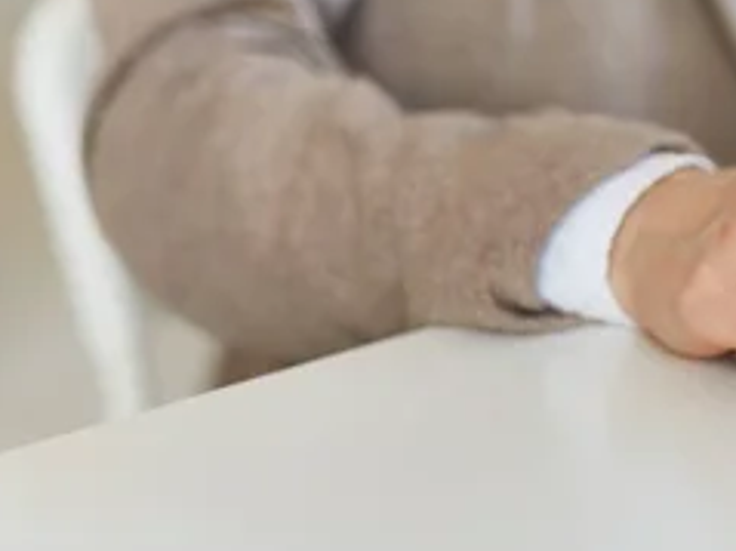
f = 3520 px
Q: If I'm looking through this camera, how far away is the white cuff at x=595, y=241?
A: 129.5 cm
